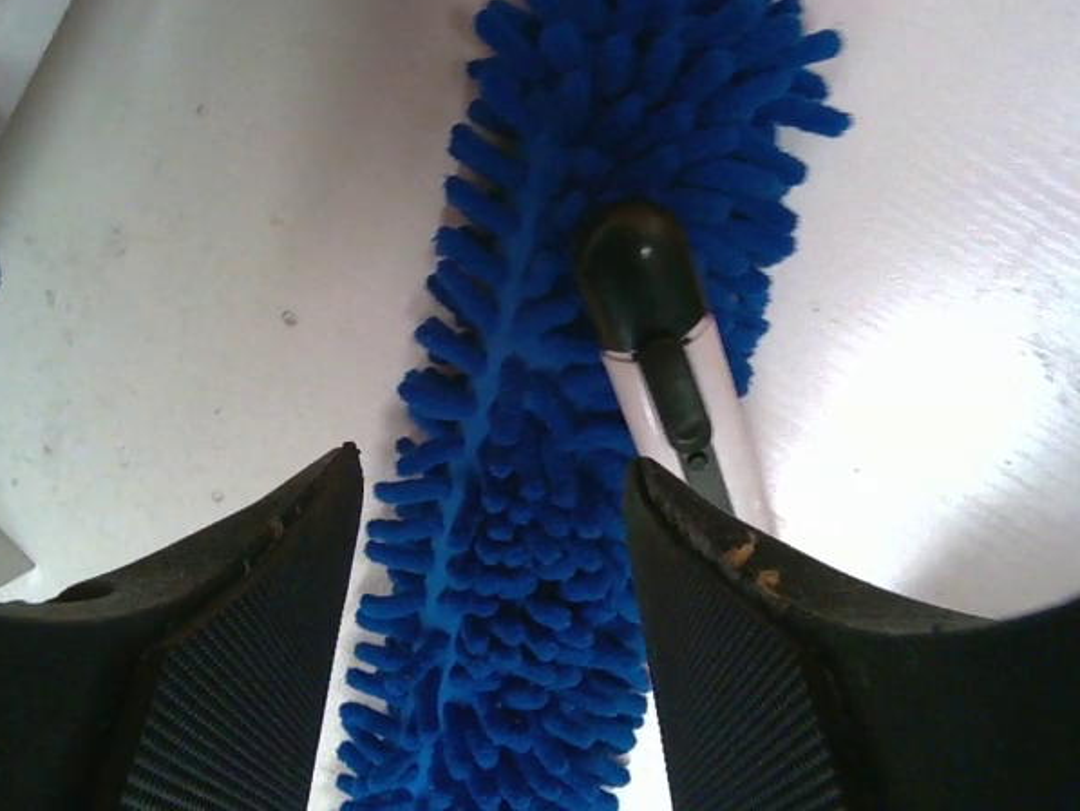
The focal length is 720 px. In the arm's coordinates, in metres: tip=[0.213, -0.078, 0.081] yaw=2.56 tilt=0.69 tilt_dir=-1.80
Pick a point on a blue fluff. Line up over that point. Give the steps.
Blue fluff: pixel (643, 73)
Where the gripper would land: (541, 411)
Offset right in the picture: about 0.023 m
Offset up in the picture: about 0.083 m
Picture right, in the arm's axes = (cos(yaw), sin(yaw)) = (cos(2.56), sin(2.56)) = (-0.836, 0.549)
Picture up, in the arm's axes = (-sin(yaw), cos(yaw)) = (-0.549, -0.836)
Move = offset right * picture right + offset up * picture up = 0.023 * (-0.836, 0.549) + 0.083 * (-0.549, -0.836) = (-0.065, -0.057) m
New position = tip + move = (0.213, -0.078) + (-0.065, -0.057) = (0.148, -0.135) m
Length of the move = sqrt((-0.065)^2 + (-0.057)^2) = 0.086 m
Lined up already (within 0.02 m)? 0.086 >= 0.02, so no
